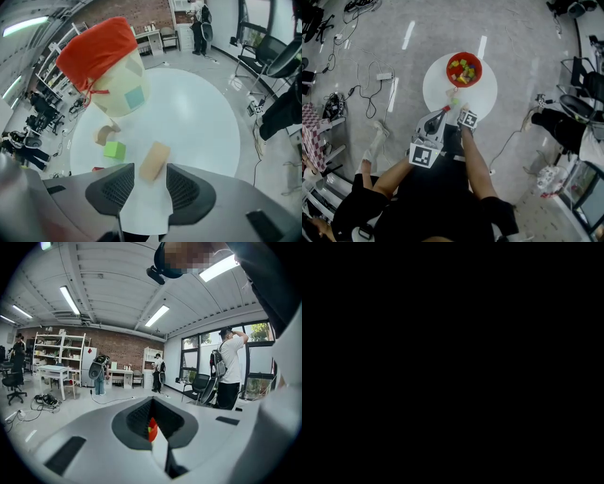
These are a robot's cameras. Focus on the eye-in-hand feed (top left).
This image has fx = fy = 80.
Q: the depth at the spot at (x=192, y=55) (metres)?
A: 1.693m from the camera.
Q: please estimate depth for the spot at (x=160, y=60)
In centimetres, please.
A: Looks like 181.6cm.
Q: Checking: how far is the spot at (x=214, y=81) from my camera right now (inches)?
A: The camera is 42.1in from the spot at (x=214, y=81).
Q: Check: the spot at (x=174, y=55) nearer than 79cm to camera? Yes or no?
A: no
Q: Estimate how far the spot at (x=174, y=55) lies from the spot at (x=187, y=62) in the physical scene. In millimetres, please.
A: The distance is about 620mm.
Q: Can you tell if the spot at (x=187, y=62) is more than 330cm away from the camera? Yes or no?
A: no
